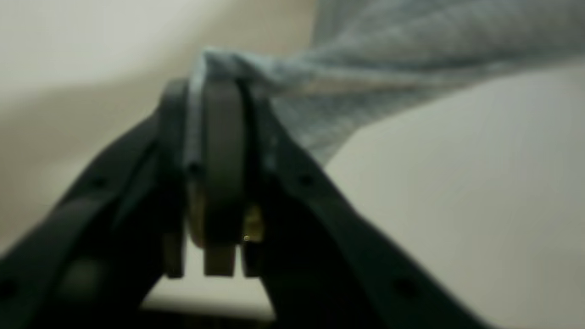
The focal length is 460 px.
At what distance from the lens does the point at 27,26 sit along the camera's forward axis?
0.947ft

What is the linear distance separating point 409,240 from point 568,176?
0.226ft

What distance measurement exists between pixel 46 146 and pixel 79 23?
0.10m

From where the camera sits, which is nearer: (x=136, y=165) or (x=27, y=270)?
(x=27, y=270)

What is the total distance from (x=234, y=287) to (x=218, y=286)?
0.01 metres

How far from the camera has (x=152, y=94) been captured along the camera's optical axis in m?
0.27

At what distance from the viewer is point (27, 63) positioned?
29.7 cm

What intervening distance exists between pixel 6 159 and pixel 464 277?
32.0cm

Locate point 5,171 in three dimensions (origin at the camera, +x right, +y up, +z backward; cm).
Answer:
(-22.7, -0.7, -33.4)

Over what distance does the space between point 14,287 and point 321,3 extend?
0.20 m

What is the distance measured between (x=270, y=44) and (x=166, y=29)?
0.213 feet

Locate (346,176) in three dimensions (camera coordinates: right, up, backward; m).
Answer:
(0.025, -0.006, -0.239)

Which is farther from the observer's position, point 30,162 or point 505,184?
point 30,162

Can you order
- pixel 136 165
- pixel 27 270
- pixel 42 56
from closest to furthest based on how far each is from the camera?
pixel 27 270 < pixel 136 165 < pixel 42 56

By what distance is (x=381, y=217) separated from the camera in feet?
0.78

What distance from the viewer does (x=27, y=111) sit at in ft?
1.01

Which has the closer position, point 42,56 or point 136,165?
point 136,165

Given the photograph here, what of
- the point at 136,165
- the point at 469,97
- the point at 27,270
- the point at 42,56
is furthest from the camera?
the point at 42,56

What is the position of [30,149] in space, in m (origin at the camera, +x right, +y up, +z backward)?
(-0.195, 0.010, -0.316)

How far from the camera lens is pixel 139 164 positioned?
8.7cm

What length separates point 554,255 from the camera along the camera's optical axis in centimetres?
21.6

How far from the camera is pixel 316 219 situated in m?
0.08

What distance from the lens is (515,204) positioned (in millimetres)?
216
